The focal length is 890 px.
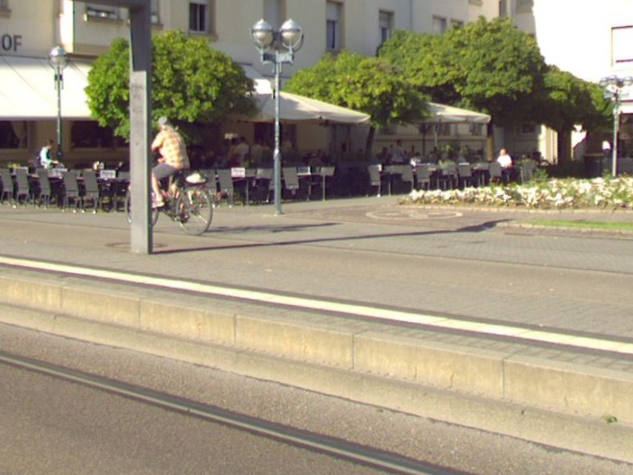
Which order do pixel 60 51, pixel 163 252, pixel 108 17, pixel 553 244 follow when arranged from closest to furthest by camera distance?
1. pixel 163 252
2. pixel 553 244
3. pixel 60 51
4. pixel 108 17

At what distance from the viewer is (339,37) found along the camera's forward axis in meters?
37.7

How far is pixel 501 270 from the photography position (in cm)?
900

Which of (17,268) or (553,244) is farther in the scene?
(553,244)

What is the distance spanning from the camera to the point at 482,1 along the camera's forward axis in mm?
46927

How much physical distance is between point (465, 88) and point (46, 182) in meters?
19.4

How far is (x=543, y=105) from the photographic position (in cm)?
3860

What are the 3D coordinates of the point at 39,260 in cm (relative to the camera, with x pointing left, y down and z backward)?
(294, 24, -944)

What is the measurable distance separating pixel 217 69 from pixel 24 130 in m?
8.23

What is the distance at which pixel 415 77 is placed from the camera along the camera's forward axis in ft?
115

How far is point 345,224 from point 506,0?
119 feet

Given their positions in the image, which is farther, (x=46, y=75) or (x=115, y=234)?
(x=46, y=75)

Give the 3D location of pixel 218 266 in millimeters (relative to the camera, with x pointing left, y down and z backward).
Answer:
(997, 276, -9132)

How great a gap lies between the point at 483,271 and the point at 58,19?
2081 cm

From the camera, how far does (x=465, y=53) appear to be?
33717mm

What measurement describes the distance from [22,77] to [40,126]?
7.33 feet

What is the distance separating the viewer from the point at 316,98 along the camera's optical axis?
27657 mm

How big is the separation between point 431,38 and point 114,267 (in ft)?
98.6

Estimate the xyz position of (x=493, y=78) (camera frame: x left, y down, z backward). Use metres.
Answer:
(-6.56, -5.72, -32.95)

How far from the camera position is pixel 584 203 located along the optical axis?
1903cm

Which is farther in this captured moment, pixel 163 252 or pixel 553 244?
pixel 553 244

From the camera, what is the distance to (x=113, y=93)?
814 inches

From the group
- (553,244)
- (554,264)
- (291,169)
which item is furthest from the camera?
(291,169)
